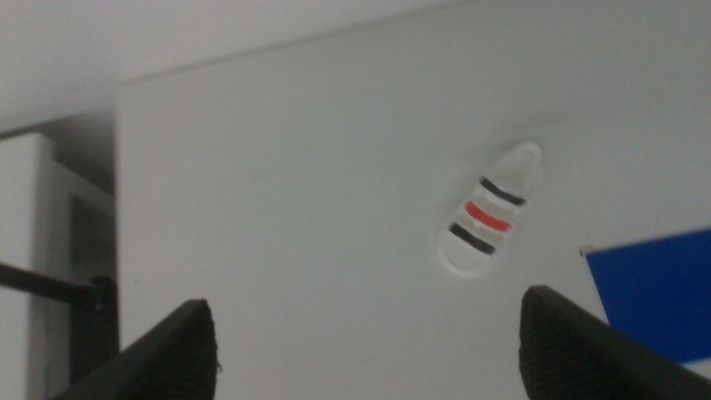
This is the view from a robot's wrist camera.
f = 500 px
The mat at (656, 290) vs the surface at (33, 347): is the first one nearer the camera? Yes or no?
yes
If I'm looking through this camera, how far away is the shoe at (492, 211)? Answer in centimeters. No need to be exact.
43 cm
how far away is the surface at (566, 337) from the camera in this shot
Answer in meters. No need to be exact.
0.10 m
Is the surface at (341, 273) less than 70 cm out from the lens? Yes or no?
yes
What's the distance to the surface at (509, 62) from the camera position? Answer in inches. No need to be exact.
19 in
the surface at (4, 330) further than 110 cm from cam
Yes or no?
no
